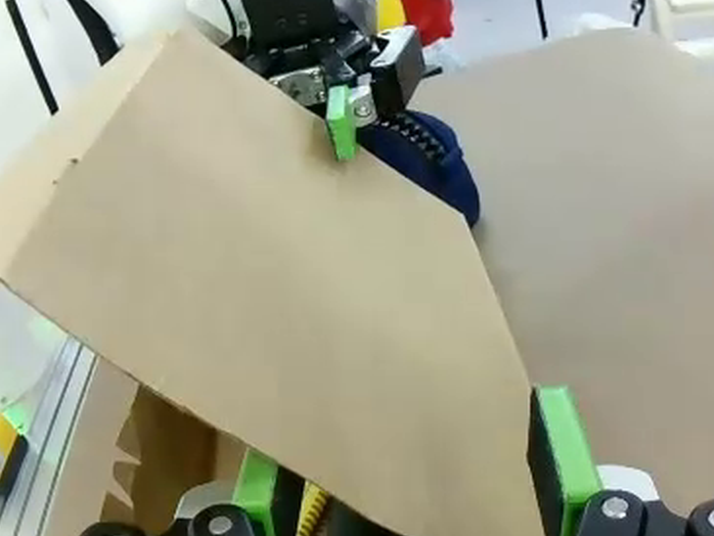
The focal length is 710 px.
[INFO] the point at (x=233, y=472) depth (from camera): 38.9 cm
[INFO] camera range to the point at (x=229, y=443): 40.9 cm
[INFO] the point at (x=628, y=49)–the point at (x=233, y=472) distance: 61.3 cm
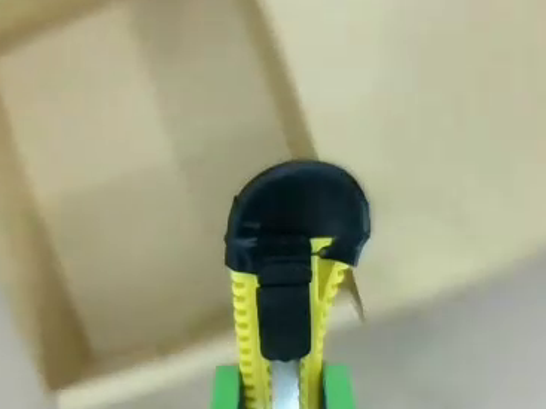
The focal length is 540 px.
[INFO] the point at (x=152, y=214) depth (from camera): 35.2 cm
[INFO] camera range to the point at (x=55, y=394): 27.0 cm
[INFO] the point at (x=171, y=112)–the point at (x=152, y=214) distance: 6.9 cm
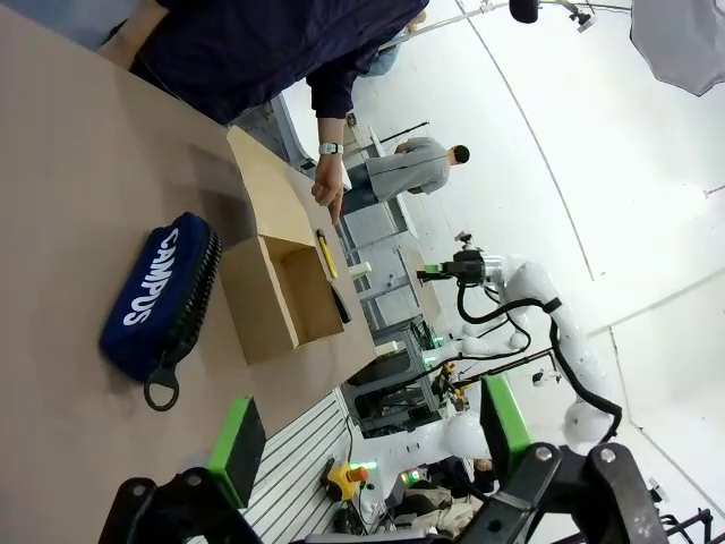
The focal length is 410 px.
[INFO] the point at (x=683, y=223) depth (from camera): 332.8 cm
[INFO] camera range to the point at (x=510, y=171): 394.3 cm
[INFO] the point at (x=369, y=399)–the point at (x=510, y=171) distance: 266.2 cm
